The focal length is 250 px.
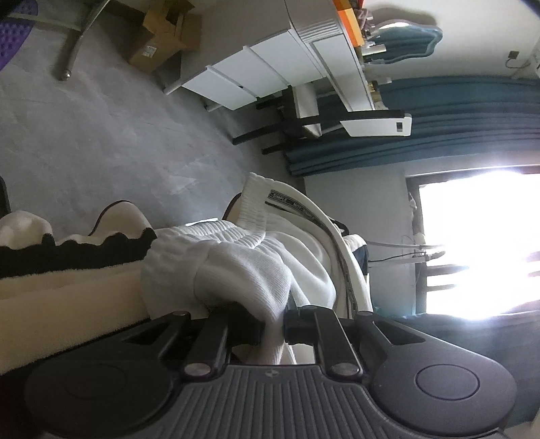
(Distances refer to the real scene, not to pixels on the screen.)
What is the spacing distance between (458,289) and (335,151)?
152.0 centimetres

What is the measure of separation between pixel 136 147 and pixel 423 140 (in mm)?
1858

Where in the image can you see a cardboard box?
(165, 34)

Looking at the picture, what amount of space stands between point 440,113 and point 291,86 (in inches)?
53.09

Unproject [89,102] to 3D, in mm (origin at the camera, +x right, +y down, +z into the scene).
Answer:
(-638, -428, 661)

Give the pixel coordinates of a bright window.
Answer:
(479, 243)

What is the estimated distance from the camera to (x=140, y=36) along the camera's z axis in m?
0.77

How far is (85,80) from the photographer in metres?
0.63

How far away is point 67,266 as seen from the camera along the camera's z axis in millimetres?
144

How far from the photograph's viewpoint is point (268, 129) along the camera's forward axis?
1361 millimetres

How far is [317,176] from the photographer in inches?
83.85

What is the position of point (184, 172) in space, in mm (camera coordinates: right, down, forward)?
(-380, -213, 1067)

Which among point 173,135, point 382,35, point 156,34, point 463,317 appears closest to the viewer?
point 156,34

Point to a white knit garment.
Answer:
[256, 260]

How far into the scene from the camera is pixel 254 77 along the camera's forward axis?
0.97 m

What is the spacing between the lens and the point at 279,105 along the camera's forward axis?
2.00 meters

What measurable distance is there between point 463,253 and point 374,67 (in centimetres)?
158.8

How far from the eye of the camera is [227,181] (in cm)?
133.2

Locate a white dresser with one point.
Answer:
(256,70)

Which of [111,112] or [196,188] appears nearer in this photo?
[111,112]

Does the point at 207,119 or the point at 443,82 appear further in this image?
the point at 443,82
